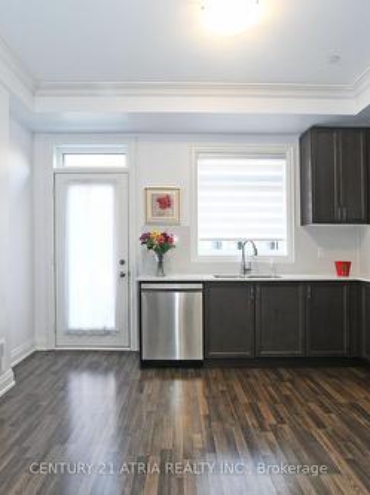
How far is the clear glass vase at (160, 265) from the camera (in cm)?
428.9
